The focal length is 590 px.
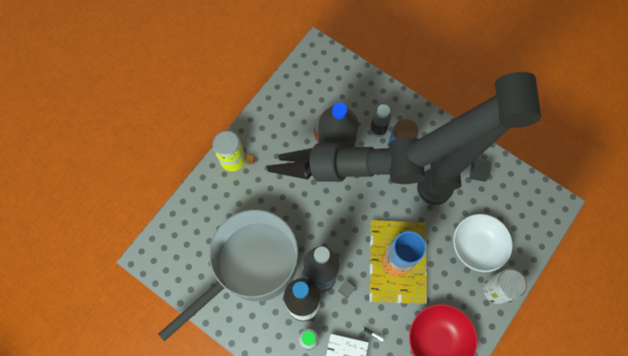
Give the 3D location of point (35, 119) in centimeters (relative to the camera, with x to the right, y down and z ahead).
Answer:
(-108.4, -22.6, 230.7)

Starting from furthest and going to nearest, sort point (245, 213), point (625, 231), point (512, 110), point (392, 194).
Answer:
1. point (625, 231)
2. point (392, 194)
3. point (245, 213)
4. point (512, 110)

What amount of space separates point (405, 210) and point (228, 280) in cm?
46.9

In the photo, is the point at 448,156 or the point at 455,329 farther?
the point at 455,329

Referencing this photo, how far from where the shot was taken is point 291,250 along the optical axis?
4.760 feet

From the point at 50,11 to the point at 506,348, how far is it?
7.229 feet

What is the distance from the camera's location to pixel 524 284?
4.287ft

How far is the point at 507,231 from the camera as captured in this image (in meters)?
1.424

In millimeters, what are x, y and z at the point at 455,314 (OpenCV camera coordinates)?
(327, 315, 1376)

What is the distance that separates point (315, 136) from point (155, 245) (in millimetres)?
481

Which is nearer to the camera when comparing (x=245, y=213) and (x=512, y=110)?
(x=512, y=110)

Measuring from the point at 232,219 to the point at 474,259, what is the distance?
592 mm

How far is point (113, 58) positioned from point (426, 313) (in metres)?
1.670

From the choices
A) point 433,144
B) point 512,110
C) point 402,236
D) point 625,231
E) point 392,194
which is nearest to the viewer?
point 512,110

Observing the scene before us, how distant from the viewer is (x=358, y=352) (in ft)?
4.437

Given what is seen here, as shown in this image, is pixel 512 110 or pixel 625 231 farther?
pixel 625 231

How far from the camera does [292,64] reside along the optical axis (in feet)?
5.278

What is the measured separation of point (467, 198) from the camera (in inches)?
58.78

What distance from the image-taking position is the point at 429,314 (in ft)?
4.540

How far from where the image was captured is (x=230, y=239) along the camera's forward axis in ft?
4.789

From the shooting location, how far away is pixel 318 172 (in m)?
1.208

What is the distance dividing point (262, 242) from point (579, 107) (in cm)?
150.7

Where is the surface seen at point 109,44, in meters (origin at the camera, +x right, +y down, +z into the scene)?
(-0.828, -0.542, 2.406)
